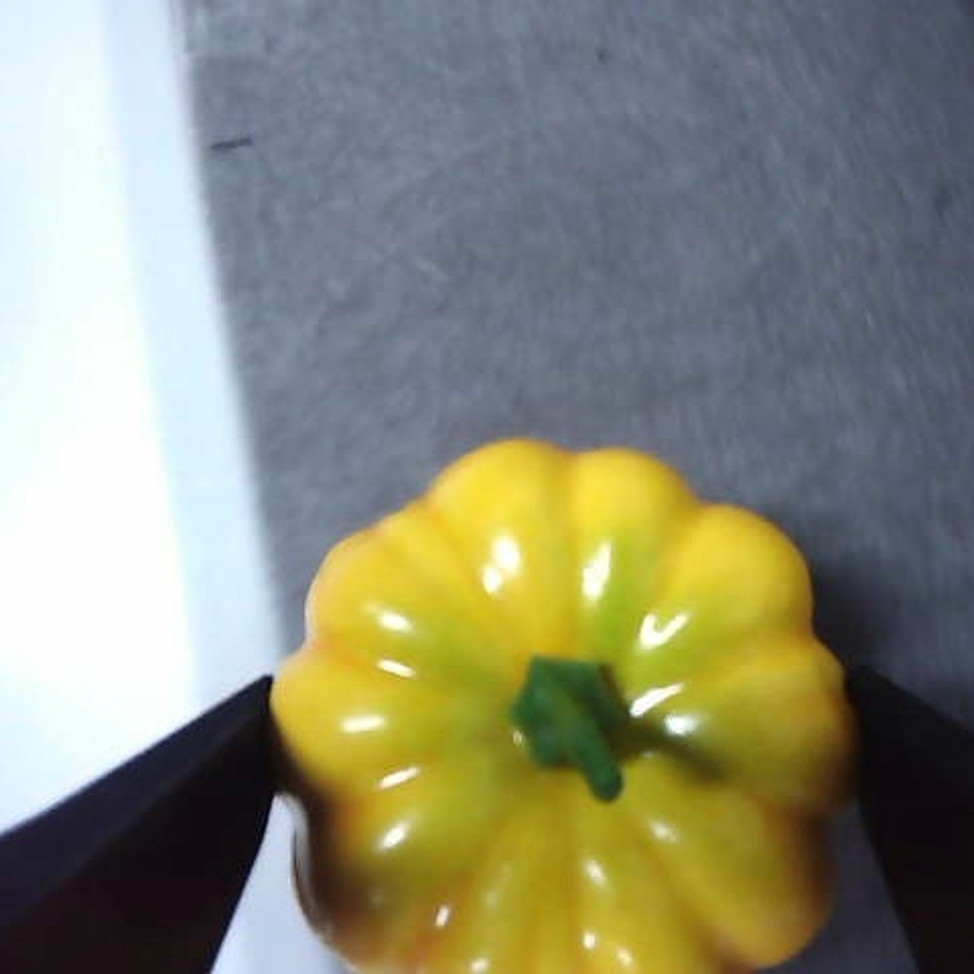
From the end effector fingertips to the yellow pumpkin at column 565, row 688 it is 30mm.
